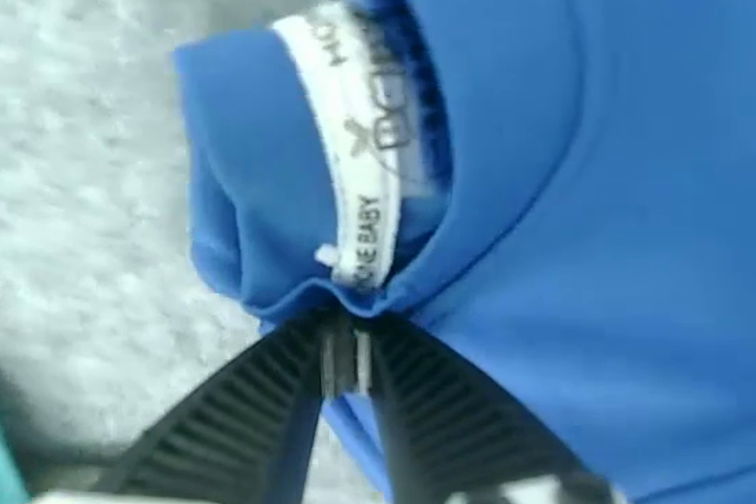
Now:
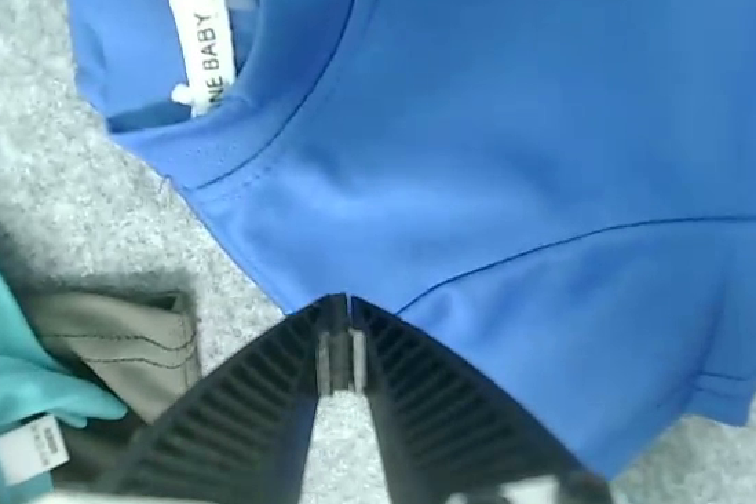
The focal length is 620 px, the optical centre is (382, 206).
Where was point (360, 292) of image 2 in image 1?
out of view
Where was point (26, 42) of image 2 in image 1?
[137, 202]
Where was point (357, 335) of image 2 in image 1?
on the gripper
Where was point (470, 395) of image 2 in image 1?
on the gripper
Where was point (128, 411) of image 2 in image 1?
out of view
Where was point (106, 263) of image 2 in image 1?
hidden
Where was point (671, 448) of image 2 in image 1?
out of view
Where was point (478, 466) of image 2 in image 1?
on the gripper
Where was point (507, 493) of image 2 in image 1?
on the gripper
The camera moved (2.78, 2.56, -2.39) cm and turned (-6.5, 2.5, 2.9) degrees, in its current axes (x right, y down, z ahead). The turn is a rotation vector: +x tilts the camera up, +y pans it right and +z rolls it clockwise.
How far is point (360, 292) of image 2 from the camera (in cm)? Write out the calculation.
Match in image 1: out of view, so can't triangulate
Depth by eye: about 16.6 cm
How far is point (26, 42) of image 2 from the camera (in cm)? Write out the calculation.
Match in image 1: (137, 202)
Lens distortion: small
Corrected for the turn = (137, 202) rotated by (6.5, -2.5, -2.9) degrees = (102, 144)
Parallax in y = 144 - 42 = 102 px
Pixels from centre = 144 - 206 = -62 px
Depth = (focal length * move down - pixels from centre * move ahead) / parallax = (620 * 2.56 - (-62) * (-2.39)) / 102 = (1587.2 - 148.18) / 102 = 1439.02 / 102 = 14.1 cm
